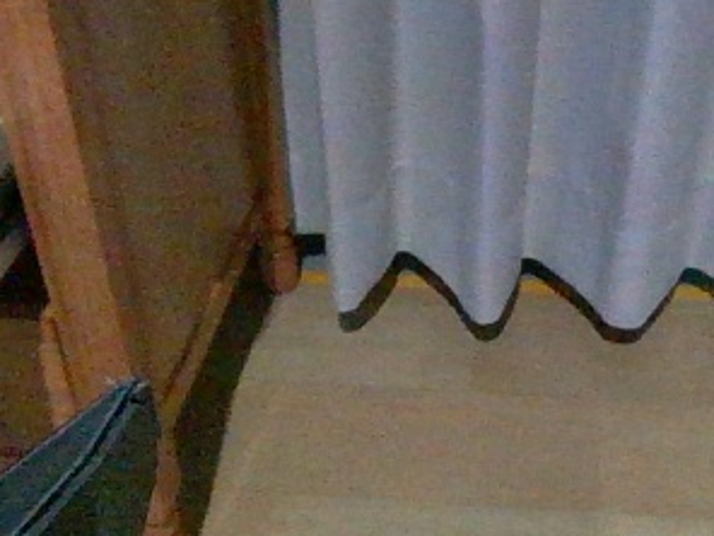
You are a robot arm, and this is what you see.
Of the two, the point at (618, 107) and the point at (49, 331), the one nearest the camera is the point at (49, 331).
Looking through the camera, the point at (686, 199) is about 85cm away.
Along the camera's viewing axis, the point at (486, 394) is 87cm out.
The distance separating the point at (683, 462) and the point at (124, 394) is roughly 77cm.
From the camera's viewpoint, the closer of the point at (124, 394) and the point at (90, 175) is the point at (124, 394).
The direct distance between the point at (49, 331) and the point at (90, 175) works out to 11cm.
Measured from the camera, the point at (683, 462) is 79cm away.
